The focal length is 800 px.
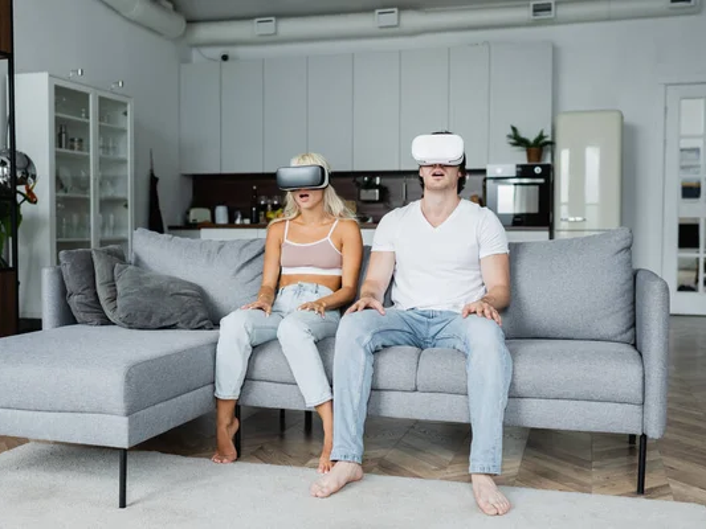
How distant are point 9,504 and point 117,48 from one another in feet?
17.3

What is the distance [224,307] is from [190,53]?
5.53 m

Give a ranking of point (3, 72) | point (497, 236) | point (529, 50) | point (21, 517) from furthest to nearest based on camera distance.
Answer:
point (529, 50) > point (3, 72) > point (497, 236) > point (21, 517)

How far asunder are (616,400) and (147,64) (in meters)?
6.04

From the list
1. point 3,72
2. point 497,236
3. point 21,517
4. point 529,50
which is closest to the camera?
point 21,517

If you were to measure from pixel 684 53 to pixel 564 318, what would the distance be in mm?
5262

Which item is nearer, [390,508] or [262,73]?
[390,508]

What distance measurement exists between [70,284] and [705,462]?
253 centimetres

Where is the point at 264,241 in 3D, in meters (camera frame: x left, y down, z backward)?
(0.39, -0.10, -3.46)

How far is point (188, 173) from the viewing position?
8.14 metres

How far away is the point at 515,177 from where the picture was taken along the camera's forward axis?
6925 millimetres

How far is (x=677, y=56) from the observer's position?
727 centimetres

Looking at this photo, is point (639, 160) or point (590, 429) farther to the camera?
point (639, 160)

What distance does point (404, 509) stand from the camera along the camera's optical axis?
2.34 meters

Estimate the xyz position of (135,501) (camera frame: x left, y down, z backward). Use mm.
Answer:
(654, 716, -2394)

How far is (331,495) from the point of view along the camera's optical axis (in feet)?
8.07

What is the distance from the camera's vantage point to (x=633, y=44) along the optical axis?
24.1 feet

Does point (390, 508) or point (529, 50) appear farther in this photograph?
point (529, 50)

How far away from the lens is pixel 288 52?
8.08 m

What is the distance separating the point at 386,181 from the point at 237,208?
61.9 inches

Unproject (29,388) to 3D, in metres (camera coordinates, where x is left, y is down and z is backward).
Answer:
(0.97, 0.37, -2.39)

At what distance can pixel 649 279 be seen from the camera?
266 centimetres

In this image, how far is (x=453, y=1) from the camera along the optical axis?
7320 millimetres
